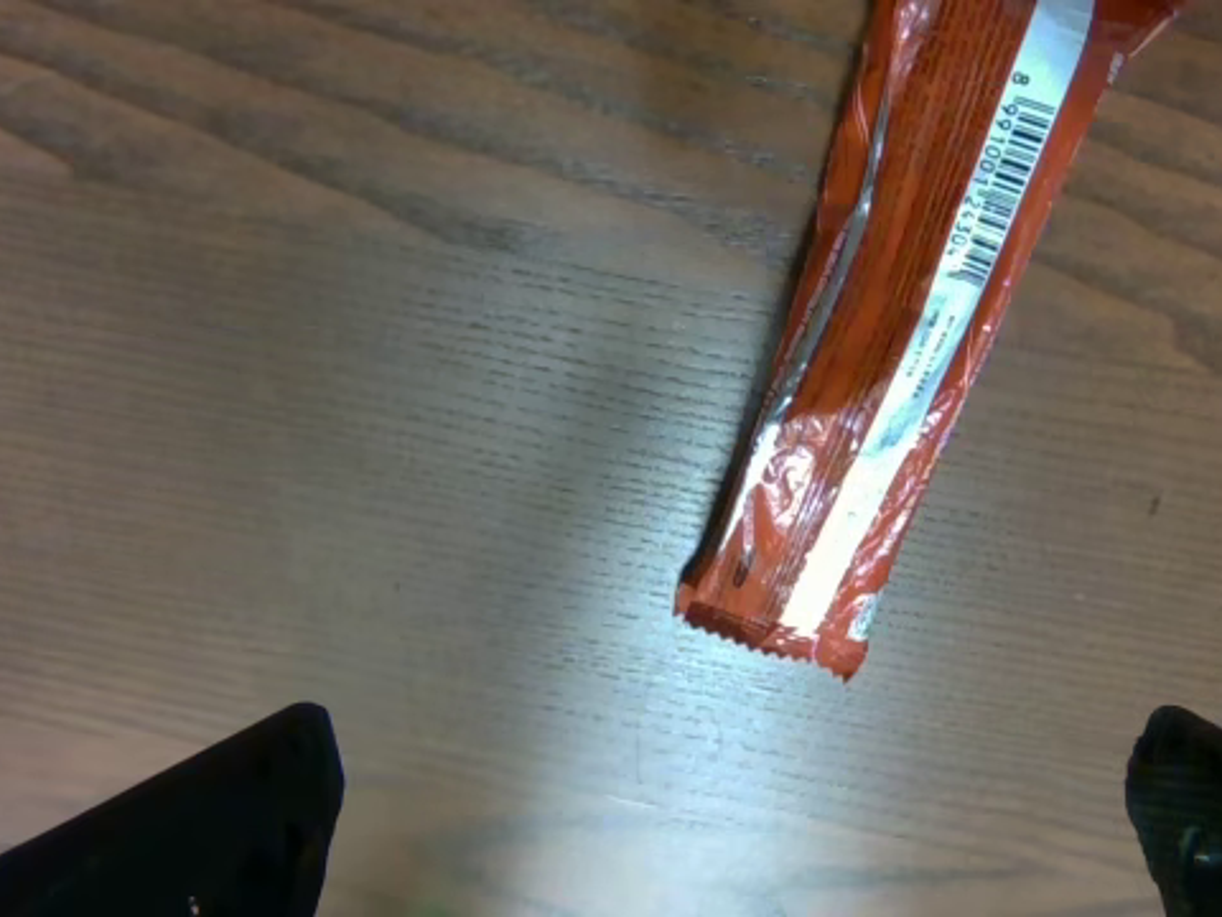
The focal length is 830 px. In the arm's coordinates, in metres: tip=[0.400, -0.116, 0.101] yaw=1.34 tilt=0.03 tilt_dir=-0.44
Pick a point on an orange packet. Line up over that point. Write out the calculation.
Orange packet: at (989, 72)
Where the gripper would land: (731, 380)
Gap right in the picture ≈ 0.041 m
Gap up in the picture ≈ 0.067 m
Picture right, in the arm's axes = (cos(yaw), sin(yaw)) = (cos(1.34), sin(1.34)) = (0.229, 0.973)
Picture up, in the arm's axes = (-sin(yaw), cos(yaw)) = (-0.973, 0.229)
Move = gap right * picture right + gap up * picture up = 0.041 * (0.229, 0.973) + 0.067 * (-0.973, 0.229) = (-0.056, 0.055) m
Target = tip + move = (0.400, -0.116) + (-0.056, 0.055) = (0.344, -0.061) m
Length of the move = sqrt((-0.056)^2 + 0.055^2) = 0.078 m
Lined up to begin with (within 0.02 m)? 0.078 >= 0.02, so no
